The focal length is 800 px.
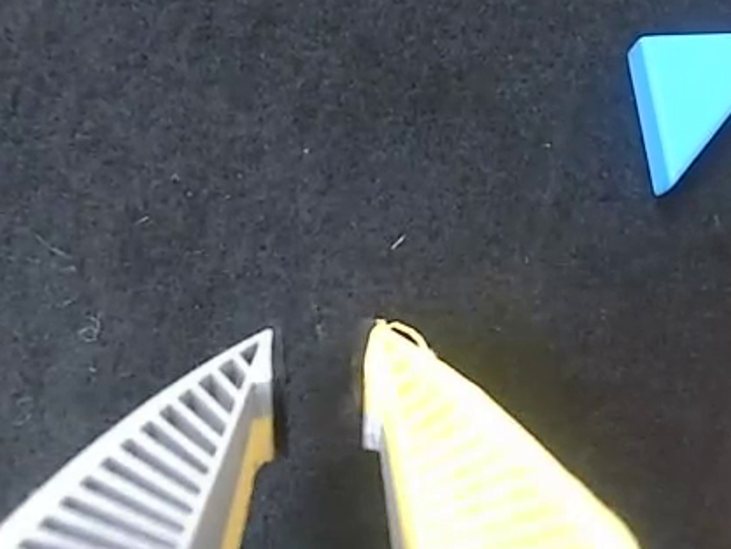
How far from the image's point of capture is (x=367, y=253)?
6.38 inches

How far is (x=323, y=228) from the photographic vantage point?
0.534ft

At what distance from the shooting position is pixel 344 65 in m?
0.172

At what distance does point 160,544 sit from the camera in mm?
87

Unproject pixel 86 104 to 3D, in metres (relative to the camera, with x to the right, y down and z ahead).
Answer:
(-0.059, -0.036, 0.165)

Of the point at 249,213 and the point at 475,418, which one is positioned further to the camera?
the point at 249,213

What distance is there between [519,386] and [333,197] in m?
0.053

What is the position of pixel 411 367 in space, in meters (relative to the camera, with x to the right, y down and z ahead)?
(0.007, 0.014, 0.125)

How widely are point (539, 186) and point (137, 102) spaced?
87 mm

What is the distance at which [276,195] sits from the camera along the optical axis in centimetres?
16.4

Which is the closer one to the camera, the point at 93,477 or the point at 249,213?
the point at 93,477

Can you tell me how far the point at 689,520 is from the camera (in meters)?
0.155

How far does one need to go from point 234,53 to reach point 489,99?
0.057 m

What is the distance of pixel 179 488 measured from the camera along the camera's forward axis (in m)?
0.095

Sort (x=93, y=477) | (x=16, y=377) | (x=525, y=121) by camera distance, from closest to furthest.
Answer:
1. (x=93, y=477)
2. (x=16, y=377)
3. (x=525, y=121)

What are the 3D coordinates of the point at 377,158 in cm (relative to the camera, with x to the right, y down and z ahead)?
(0.3, -2.4, 16.7)

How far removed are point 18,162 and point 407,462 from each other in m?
0.106

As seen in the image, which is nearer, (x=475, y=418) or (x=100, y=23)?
(x=475, y=418)

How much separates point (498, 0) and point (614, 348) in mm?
80

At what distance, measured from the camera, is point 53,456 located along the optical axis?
0.148 m

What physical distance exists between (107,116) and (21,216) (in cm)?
2.7

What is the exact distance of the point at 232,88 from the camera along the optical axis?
0.169m

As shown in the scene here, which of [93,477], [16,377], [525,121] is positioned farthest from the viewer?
[525,121]
